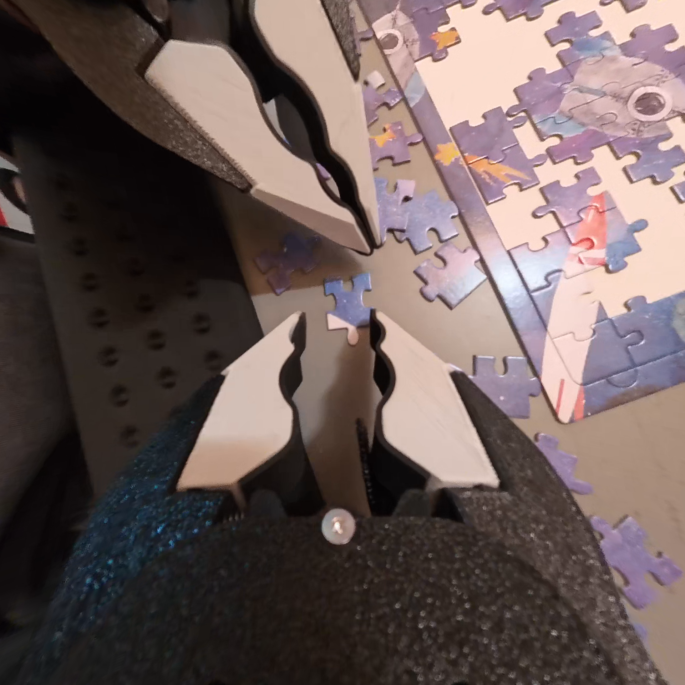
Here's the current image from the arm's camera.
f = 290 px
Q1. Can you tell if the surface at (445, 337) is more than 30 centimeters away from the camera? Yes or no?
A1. No

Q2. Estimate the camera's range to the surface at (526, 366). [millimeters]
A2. The surface at (526, 366) sits about 154 millimeters away.

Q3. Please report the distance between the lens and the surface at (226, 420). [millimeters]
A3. The camera is 77 millimeters from the surface at (226, 420).

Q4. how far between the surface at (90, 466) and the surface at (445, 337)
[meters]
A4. Estimated: 0.189 meters.

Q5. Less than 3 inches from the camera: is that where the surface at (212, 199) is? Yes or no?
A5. No

